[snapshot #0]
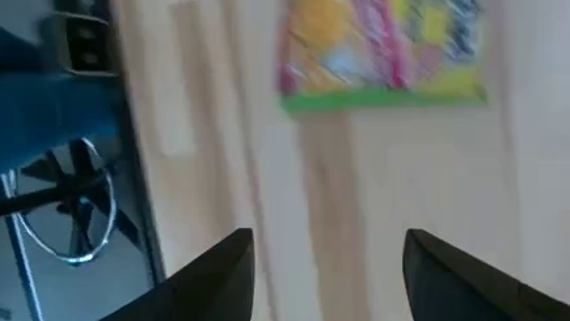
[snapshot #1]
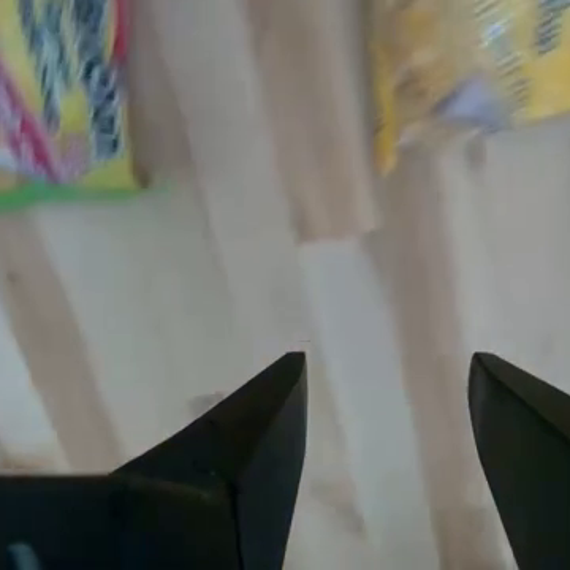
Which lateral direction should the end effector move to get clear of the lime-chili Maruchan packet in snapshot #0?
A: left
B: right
A

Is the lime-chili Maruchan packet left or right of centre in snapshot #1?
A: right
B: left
B

